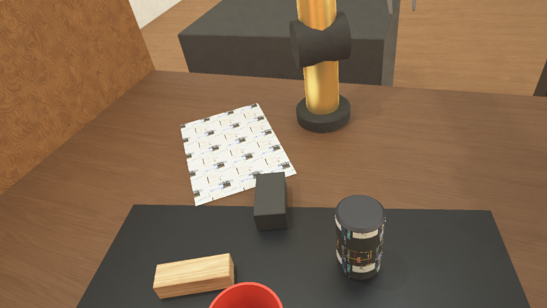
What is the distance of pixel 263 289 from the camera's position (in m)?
0.42

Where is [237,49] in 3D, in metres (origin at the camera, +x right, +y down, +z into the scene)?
(-0.155, -0.446, 1.520)

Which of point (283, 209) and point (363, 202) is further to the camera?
point (283, 209)

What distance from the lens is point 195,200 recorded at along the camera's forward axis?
706 mm

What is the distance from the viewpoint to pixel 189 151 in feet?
2.72

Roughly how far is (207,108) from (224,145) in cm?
18.1

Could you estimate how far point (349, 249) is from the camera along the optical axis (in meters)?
0.49

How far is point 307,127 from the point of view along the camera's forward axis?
0.82 metres

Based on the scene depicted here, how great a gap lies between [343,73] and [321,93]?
68.3 cm

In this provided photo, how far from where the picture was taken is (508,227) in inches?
22.48

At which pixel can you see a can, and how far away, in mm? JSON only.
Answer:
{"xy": [359, 235], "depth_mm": 462}

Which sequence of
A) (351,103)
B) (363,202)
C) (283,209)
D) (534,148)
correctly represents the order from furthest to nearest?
1. (351,103)
2. (534,148)
3. (283,209)
4. (363,202)

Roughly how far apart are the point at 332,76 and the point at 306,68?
58mm

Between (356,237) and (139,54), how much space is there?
960mm

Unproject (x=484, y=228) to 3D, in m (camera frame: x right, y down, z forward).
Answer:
(0.336, 0.118, 0.573)

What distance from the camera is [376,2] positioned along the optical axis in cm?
153.4

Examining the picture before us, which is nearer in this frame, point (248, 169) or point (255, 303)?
point (255, 303)

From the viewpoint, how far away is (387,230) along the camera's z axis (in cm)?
59.5

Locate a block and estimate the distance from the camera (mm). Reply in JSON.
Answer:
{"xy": [193, 276], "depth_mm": 538}
